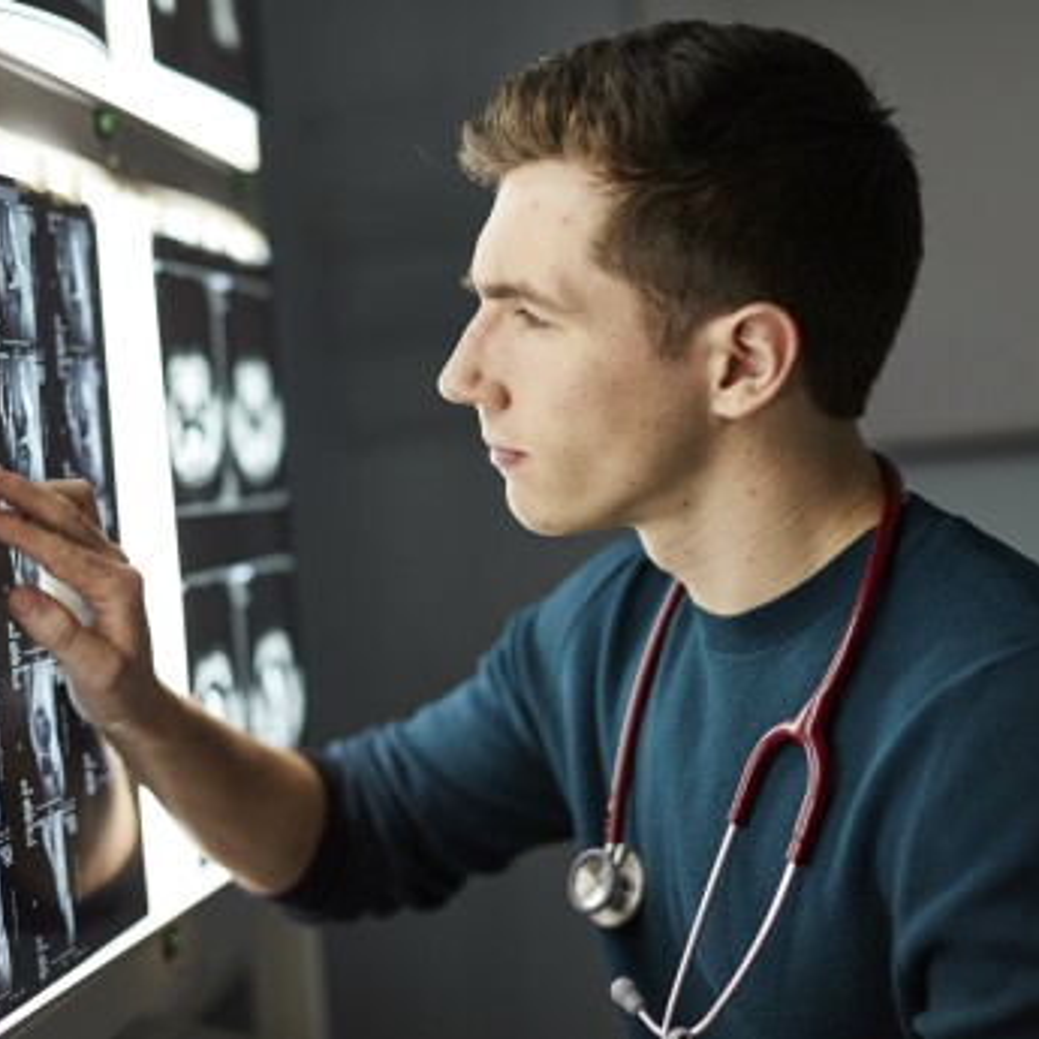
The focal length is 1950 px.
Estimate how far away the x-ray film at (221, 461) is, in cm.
148.4
